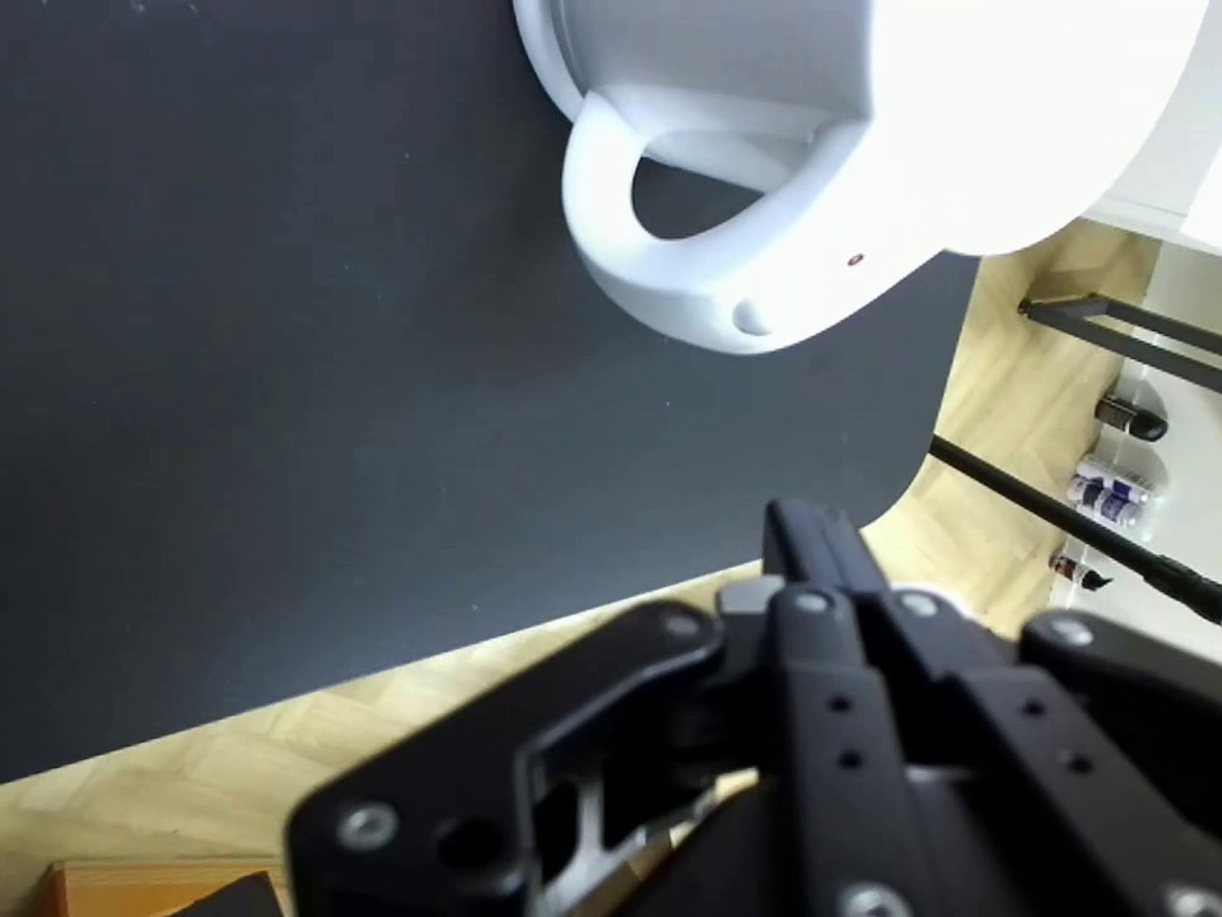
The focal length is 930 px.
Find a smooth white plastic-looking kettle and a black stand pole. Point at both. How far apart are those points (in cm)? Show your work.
Smooth white plastic-looking kettle: pixel (929, 122), depth ≈ 22.0 cm
Black stand pole: pixel (1202, 594), depth ≈ 88.4 cm
Difference across the image ≈ 50.3 cm
Depth difference = 88.4 - 22.0 = 66.4 cm
Distance = √(difference across the image² + depth difference²) = √(50.3² + 66.4²) = 83.3 cm
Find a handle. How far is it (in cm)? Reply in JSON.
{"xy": [721, 288], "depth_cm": 23.5}
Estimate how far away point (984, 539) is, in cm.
230.2
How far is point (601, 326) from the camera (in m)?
0.41
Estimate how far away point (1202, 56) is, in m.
1.00
